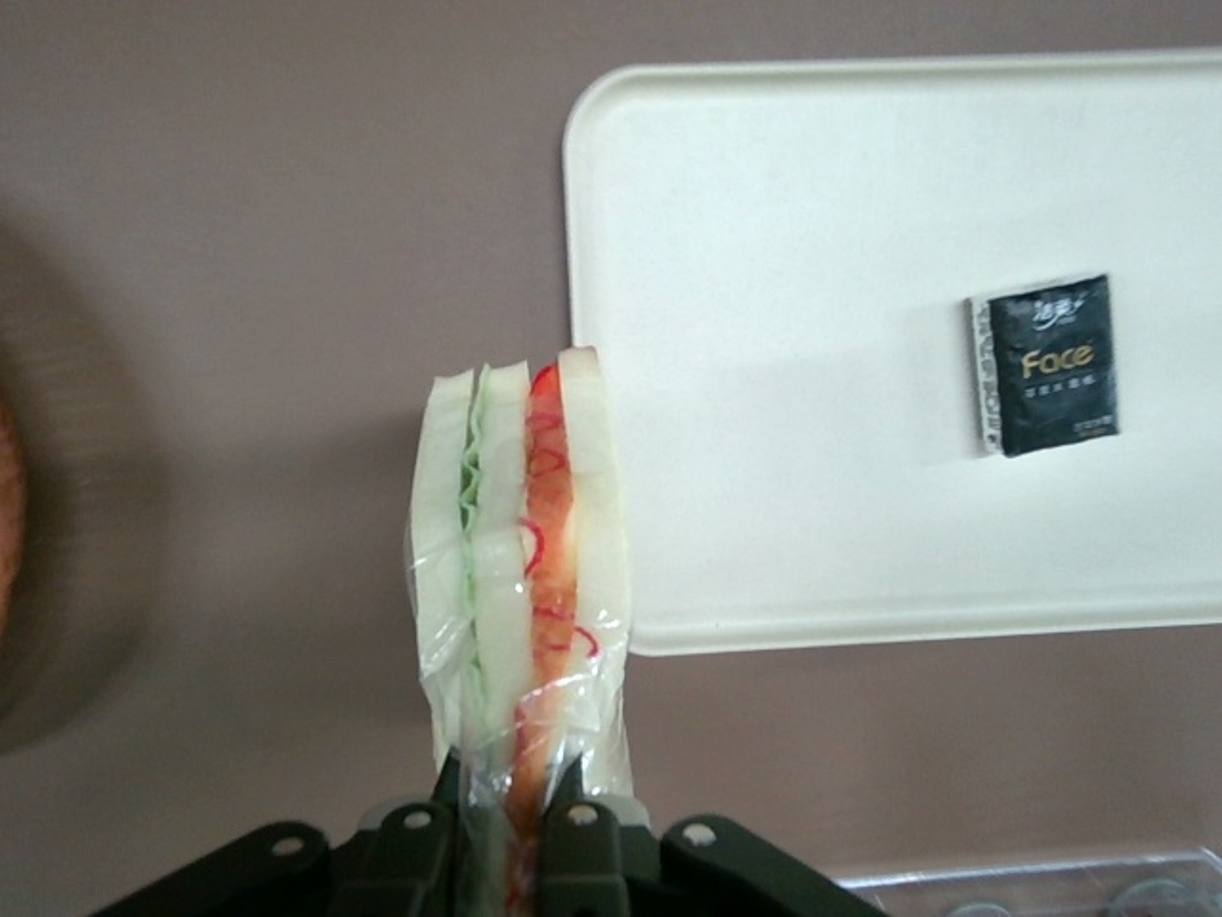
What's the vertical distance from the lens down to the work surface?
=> 0.346 meters
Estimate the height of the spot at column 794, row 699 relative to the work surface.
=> 0.000 meters
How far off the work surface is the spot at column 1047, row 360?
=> 0.035 meters
